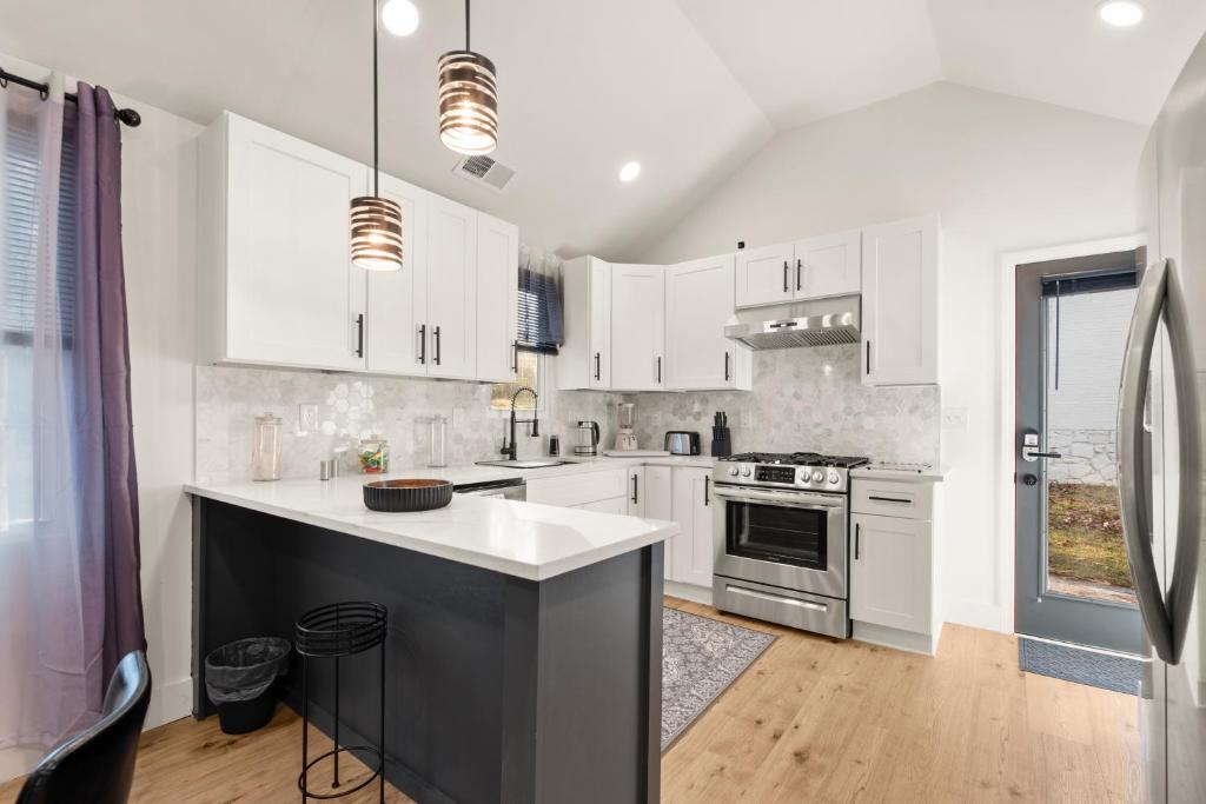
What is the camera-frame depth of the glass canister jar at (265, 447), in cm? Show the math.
Opposite edges: (268, 413), (265, 481)
Actual span parallel to the image plane ≈ 30.4 cm
Span in pixels = √((268 − 265)² + (481 − 413)²) = 68 px
Focal length ≈ 580 px
Distance = focal length × actual span ÷ span in pixels = 580 × 30.4 ÷ 68 = 259.3 cm
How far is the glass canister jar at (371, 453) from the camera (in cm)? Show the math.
Opposite edges: (373, 436), (373, 474)
Actual span parallel to the image plane ≈ 20.0 cm
Span in pixels = 474 − 436 = 38 px
Distance = focal length × actual span ÷ span in pixels = 580 × 20.0 ÷ 38 = 305.3 cm
